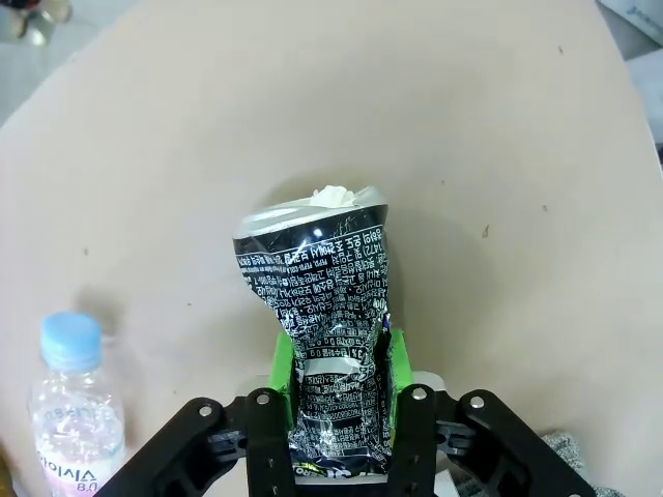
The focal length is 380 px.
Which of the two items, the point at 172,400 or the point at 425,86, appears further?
the point at 172,400

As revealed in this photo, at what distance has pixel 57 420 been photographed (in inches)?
5.37

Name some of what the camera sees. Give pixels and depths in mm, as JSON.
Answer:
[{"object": "small plastic bottle", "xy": [75, 415], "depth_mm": 141}, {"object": "dark can", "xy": [316, 312], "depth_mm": 119}]

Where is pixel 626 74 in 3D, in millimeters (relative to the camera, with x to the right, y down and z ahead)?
(167, -103, 148)

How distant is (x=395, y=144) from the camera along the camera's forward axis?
0.516 ft

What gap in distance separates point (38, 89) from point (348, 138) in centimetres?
17.6

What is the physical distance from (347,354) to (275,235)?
1.80 inches

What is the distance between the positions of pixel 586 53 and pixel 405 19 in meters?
0.10

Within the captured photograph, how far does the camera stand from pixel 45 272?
0.17 m

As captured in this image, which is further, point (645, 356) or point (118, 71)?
point (645, 356)

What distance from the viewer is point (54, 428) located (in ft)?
0.44

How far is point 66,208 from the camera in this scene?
161 millimetres

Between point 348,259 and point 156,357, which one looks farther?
point 156,357

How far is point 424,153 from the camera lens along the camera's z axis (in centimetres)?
15.8

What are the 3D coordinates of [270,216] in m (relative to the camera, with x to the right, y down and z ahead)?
(-0.020, -0.012, 0.120)

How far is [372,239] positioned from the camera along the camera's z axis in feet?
0.39

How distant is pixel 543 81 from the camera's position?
0.494 feet

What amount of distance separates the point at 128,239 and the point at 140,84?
0.248 feet
